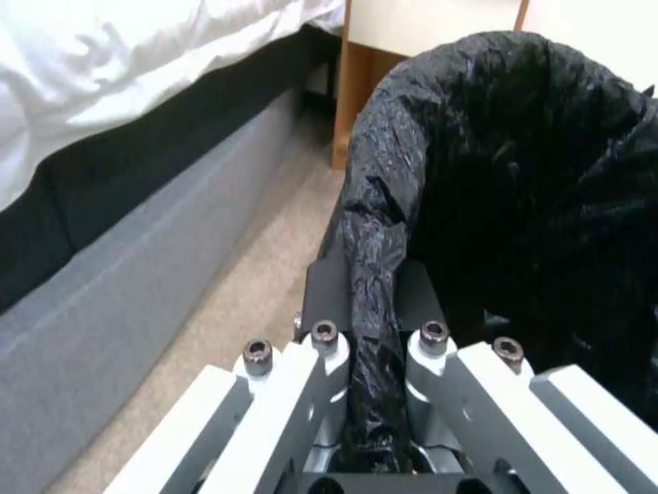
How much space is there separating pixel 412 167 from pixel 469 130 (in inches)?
1.98

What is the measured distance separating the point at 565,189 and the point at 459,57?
0.305 feet

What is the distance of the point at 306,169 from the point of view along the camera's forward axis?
3.290 feet

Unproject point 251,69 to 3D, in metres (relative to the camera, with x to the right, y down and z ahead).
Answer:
(-0.151, -0.255, 0.634)

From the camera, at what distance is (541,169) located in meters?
0.182

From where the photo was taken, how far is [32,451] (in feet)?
1.259

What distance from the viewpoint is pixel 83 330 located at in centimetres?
40.5

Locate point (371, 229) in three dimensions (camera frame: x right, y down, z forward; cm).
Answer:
(1.4, -0.5, 11.4)

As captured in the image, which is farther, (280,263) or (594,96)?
(280,263)

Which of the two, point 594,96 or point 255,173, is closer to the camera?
point 594,96

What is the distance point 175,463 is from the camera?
0.215 feet

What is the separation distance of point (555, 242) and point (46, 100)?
15.55 inches

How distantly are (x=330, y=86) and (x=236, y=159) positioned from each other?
711 mm

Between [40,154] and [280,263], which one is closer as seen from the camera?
[40,154]

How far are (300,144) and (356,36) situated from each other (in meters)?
0.336

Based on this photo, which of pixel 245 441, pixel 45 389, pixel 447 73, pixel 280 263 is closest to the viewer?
pixel 245 441

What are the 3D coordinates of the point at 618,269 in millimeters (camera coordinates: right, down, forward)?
(163, 8, 188)

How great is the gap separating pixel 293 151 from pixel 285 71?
29.2 centimetres

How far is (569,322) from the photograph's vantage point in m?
0.205

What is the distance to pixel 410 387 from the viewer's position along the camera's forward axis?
9.5cm

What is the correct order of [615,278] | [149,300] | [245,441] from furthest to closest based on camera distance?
[149,300], [615,278], [245,441]

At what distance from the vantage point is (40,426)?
38.5 cm

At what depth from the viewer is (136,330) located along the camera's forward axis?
1.595 ft
